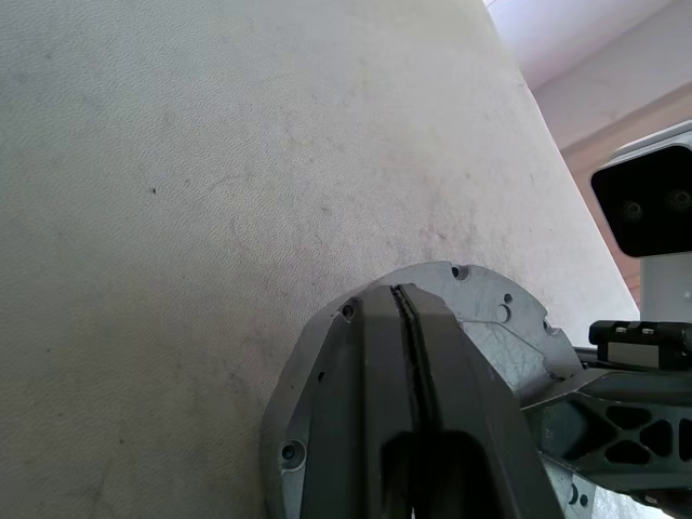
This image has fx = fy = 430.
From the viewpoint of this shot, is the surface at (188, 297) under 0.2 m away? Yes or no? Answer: Yes
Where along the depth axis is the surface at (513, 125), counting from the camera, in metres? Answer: 0.395 m
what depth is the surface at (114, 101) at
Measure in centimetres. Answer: 12.3 cm
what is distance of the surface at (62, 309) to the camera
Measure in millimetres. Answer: 96 mm
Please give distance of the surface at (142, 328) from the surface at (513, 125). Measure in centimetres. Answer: 38.4 cm
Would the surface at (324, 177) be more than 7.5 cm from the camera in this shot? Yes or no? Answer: Yes
